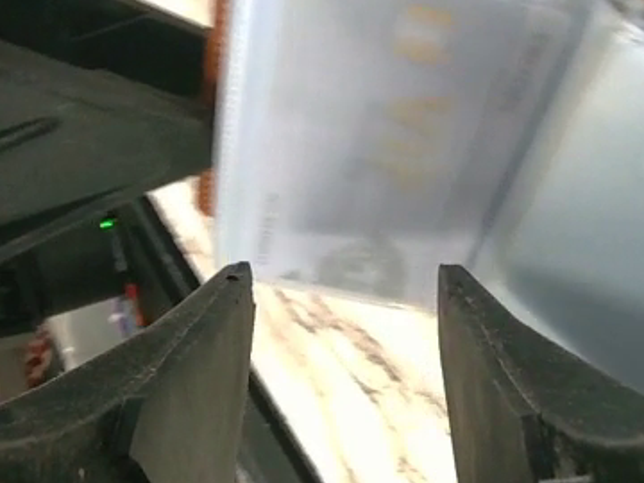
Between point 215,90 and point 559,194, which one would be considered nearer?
point 559,194

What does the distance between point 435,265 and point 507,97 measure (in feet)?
0.16

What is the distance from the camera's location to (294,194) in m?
0.16

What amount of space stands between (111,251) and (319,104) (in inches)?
14.43

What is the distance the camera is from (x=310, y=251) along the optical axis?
0.17 meters

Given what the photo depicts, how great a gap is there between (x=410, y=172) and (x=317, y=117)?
23 millimetres

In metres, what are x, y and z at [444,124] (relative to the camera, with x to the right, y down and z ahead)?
(0.024, -0.023, 0.137)

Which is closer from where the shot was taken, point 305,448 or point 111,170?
point 111,170

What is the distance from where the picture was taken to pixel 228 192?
15.9cm

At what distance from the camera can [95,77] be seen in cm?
15.2

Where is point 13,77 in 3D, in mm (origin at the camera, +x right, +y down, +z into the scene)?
(-63, -33, 144)

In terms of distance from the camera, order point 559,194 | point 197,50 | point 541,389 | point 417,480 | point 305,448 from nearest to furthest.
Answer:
point 541,389
point 559,194
point 197,50
point 417,480
point 305,448

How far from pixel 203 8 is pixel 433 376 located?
0.584 ft

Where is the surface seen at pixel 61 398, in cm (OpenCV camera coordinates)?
(-3.0, 1.8, 8.3)

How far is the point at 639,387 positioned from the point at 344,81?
3.12 inches

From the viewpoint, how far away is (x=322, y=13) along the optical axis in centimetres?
12.5

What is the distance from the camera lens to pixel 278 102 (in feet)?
0.46

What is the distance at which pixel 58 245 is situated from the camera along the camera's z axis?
0.46 m

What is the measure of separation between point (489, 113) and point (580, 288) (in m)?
0.04

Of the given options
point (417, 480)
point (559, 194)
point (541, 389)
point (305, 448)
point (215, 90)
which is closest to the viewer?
point (541, 389)

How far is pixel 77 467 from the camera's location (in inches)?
2.60

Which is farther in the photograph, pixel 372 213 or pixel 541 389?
pixel 372 213

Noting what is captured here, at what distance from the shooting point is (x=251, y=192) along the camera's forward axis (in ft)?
0.52
